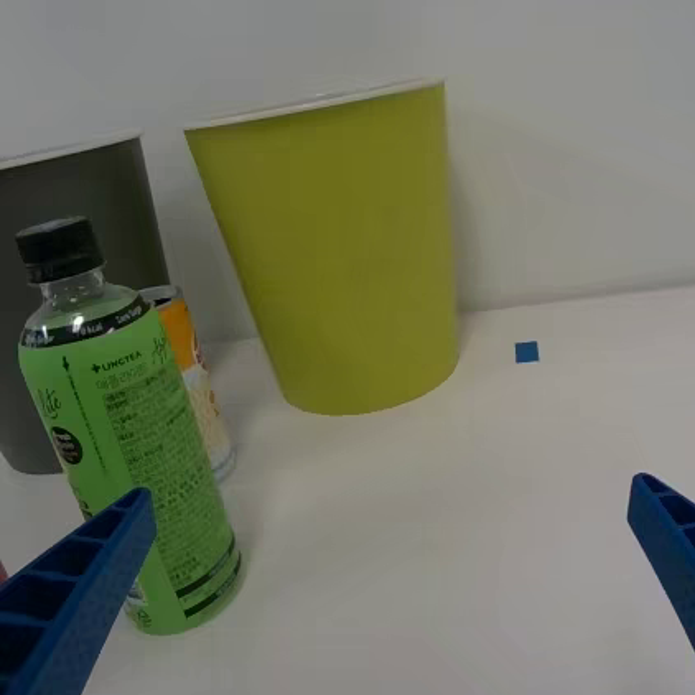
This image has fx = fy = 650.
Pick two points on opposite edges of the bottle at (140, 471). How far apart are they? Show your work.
Real size: about 20.8 cm
Edge pixels: (42, 224), (201, 622)
Size in pixels = sqrt((201 - 42)^2 + (622 - 224)^2) = 429 px
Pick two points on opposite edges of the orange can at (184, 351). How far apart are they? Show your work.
Real size: about 13.4 cm
Edge pixels: (159, 288), (231, 466)
Size in pixels = sqrt((231 - 159)^2 + (466 - 288)^2) = 192 px
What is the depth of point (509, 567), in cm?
32.7
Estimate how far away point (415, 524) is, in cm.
37.0
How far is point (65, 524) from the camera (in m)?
0.428
